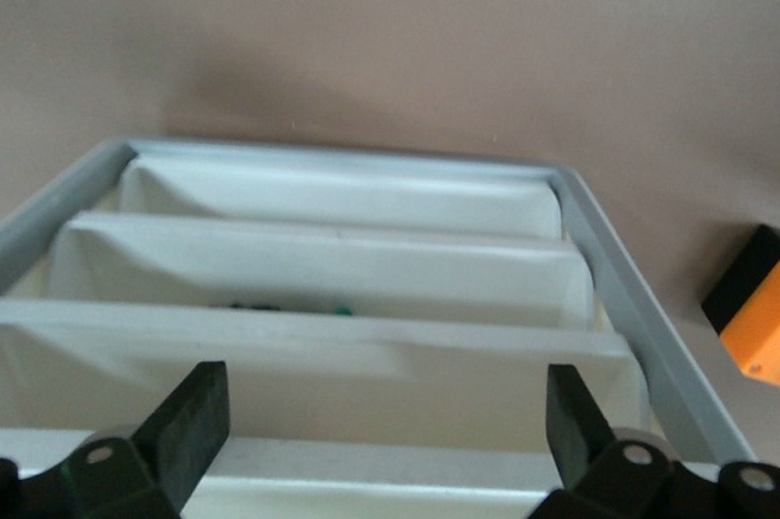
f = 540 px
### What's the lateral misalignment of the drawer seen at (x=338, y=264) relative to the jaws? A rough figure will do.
3 centimetres left

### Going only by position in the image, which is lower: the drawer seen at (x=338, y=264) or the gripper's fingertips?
The gripper's fingertips

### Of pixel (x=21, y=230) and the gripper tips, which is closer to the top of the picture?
Pixel (x=21, y=230)

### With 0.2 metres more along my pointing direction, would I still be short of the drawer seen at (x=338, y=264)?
No

